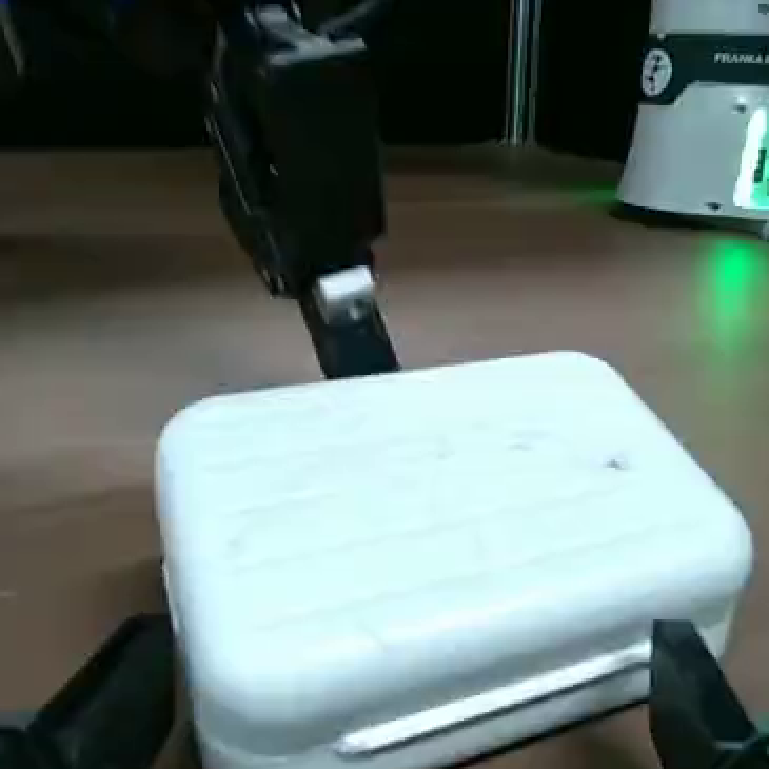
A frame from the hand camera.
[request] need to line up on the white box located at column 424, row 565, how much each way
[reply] Right: 0.1 in, then up: 0.7 in.
